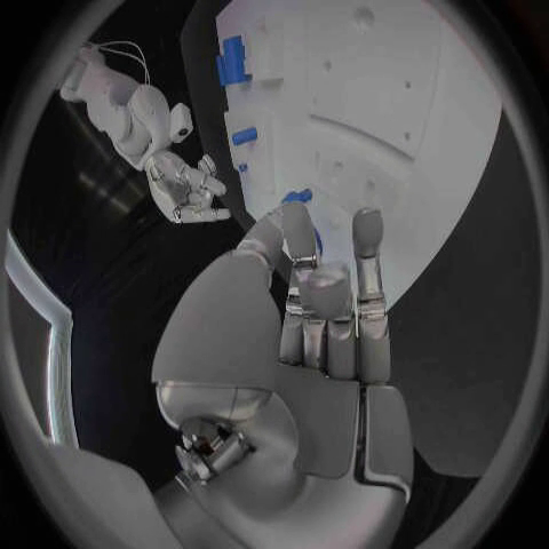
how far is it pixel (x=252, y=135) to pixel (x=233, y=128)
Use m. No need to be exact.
0.09

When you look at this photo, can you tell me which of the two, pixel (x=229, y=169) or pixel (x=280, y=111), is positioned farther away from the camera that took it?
pixel (x=229, y=169)

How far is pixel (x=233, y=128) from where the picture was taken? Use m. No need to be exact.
0.23

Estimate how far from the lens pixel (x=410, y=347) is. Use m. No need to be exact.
0.16

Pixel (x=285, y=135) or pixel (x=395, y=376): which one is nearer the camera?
pixel (x=285, y=135)

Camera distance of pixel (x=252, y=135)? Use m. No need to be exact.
0.19

